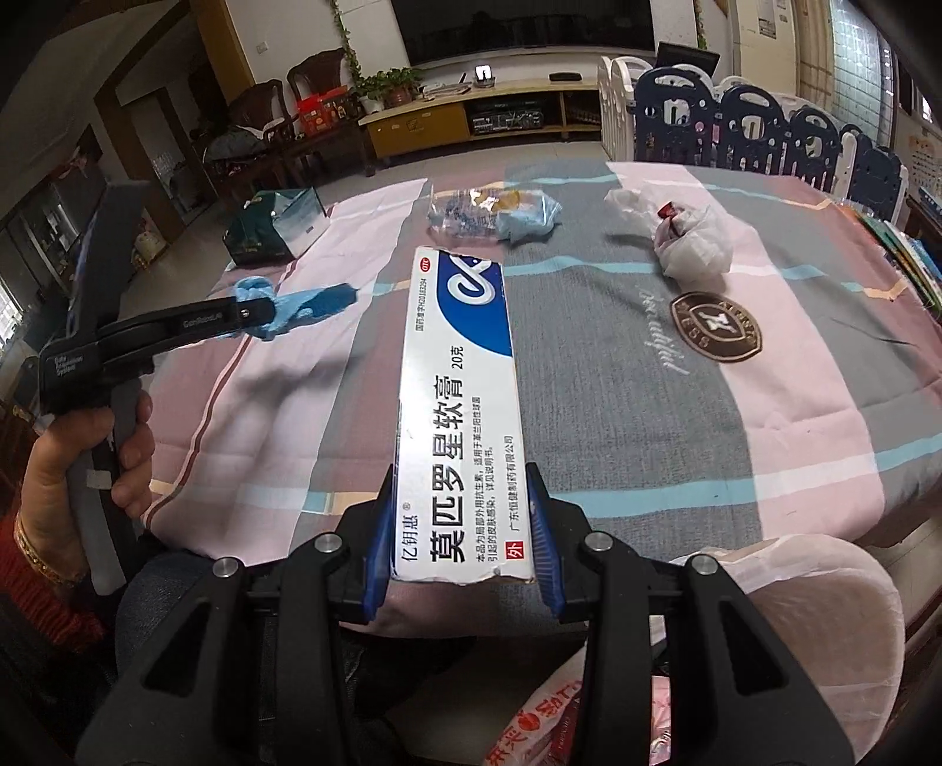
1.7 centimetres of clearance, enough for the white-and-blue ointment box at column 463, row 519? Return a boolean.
false
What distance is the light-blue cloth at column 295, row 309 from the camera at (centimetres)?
23.0
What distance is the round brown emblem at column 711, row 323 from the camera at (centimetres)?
23.0
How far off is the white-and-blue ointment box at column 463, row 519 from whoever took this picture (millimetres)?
95
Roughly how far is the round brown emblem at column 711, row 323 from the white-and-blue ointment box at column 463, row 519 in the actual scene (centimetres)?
24.6
